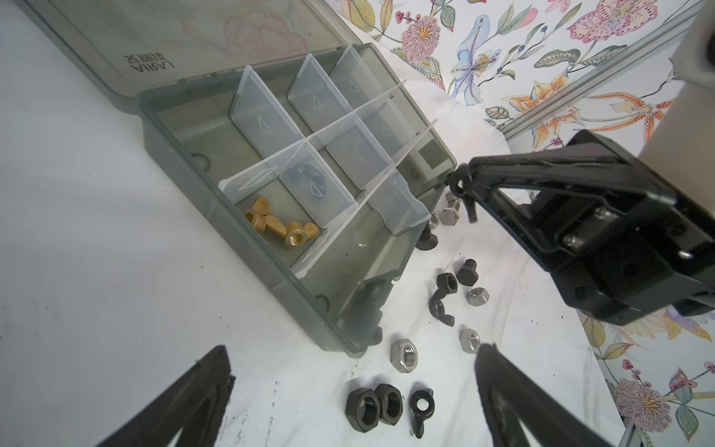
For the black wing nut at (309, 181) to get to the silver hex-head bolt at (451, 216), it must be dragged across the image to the right.
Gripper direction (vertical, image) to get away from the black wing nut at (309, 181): down.
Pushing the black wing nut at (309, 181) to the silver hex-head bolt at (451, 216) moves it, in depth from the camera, farther
